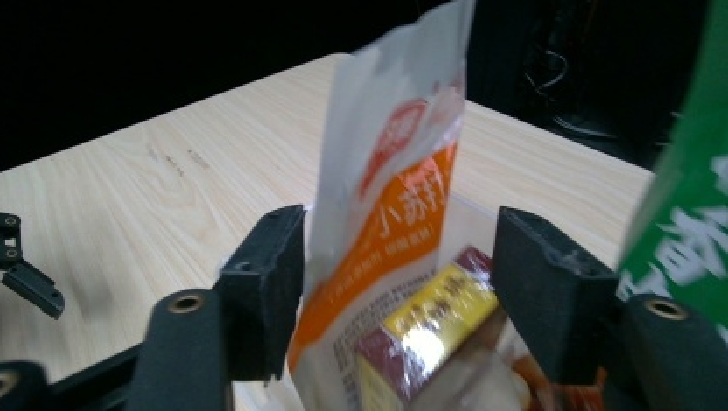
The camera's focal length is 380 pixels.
**Question:** Seen from the camera, which is farther off, the surface at (529, 97) or the surface at (665, 345)?
**Answer:** the surface at (529, 97)

**Question:** Let me check the distance from the surface at (588, 140) to the surface at (529, 97).
**Answer:** 0.31m

**Question:** What's the z-distance of the surface at (536, 70) from the camera?
**Answer:** 1.48m

**Question:** Compute the depth of the surface at (639, 28) in camera coordinates.
**Answer:** 1.27m

**Question:** Camera distance of the surface at (221, 165)?
**Answer:** 0.41m

